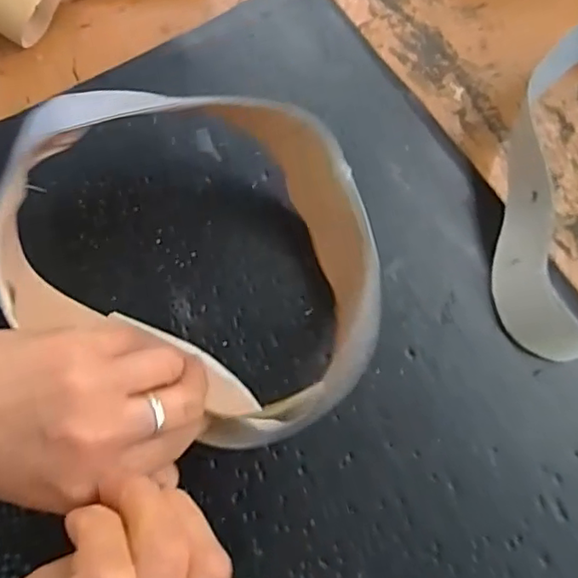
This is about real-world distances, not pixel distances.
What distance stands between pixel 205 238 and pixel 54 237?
0.09 meters

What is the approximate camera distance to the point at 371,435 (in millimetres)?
342

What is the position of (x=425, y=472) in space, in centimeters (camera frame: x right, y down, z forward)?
(6.5, 8.8, 34.2)

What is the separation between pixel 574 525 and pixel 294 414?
15.8 cm

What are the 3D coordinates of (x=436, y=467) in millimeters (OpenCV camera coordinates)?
(71, 86, 343)

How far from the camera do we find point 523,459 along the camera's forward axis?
0.35m

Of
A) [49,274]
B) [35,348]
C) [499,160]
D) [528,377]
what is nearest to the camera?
[35,348]

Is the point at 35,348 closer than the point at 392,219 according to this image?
Yes

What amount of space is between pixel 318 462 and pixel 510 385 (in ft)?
0.38

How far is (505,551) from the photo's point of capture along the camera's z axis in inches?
13.50

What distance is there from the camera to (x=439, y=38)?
0.42 meters

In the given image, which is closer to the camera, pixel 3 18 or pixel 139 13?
pixel 3 18

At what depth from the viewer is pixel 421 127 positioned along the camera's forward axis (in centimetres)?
37.7

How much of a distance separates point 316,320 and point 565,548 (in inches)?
6.20

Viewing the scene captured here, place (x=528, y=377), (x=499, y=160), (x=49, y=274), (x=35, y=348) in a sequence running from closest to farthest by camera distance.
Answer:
(x=35, y=348), (x=49, y=274), (x=528, y=377), (x=499, y=160)

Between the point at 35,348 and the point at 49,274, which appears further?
the point at 49,274

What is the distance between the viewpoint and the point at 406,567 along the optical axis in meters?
0.33

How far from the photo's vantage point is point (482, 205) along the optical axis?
14.83 inches

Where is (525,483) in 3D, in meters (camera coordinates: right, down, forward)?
(0.115, 0.092, 0.349)

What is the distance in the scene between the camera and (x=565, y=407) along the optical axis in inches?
14.16

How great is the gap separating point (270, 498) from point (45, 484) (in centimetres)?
12.3

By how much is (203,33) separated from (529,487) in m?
0.33

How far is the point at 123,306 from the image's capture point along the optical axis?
0.33 meters
